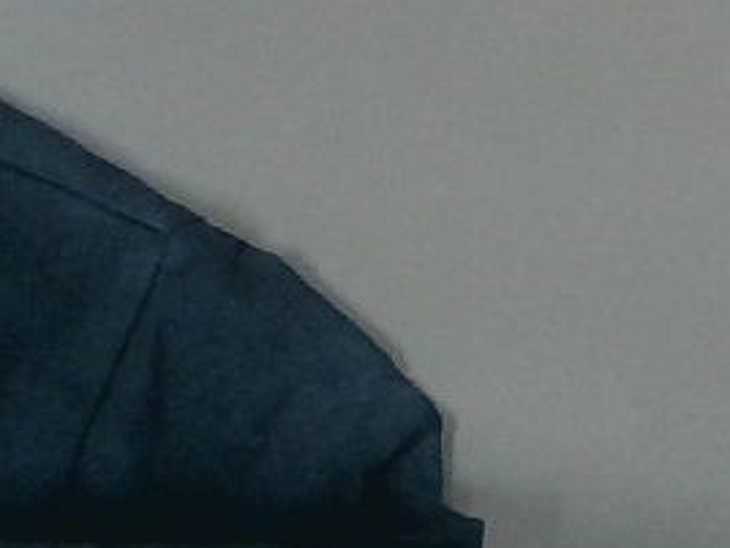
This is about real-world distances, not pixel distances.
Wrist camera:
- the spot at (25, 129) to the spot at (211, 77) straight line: 3.7 cm
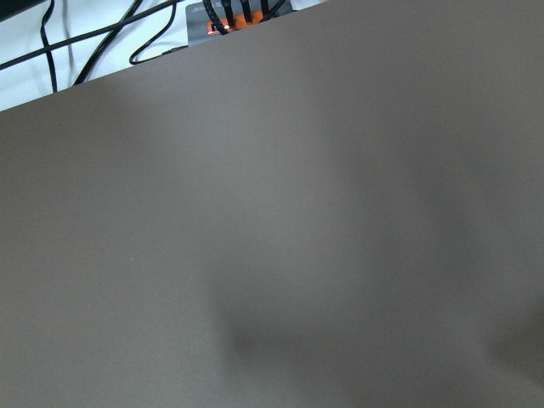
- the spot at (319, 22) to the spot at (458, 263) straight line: 19.4 cm
